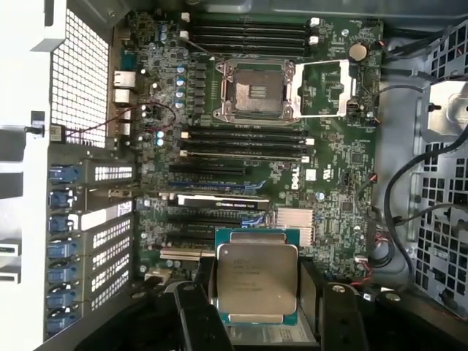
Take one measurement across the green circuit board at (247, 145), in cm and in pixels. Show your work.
Real span ~ 28.5 cm
Edges: (136, 144), (374, 148)
Apparent span = sqrt((374 - 136)**2 + (148 - 144)**2) = 238 px
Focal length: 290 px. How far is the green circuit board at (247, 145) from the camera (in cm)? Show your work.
Distance from the camera = focal length * real span / apparent span = 290 * 28.5 / 238 = 34.7 cm
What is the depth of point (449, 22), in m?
0.34
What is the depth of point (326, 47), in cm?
33.9
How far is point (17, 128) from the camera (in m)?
0.37
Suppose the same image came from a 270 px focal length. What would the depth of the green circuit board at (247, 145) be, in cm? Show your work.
Distance from the camera = focal length * real span / apparent span = 270 * 28.5 / 238 = 32.3 cm
